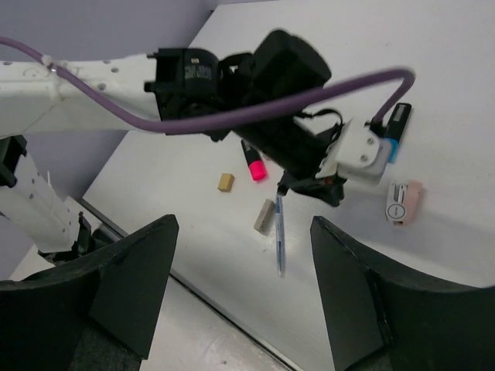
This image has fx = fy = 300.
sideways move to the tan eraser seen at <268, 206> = Right by 0.028 meters.
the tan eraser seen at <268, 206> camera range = 0.497 meters.
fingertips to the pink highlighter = 0.418 meters.
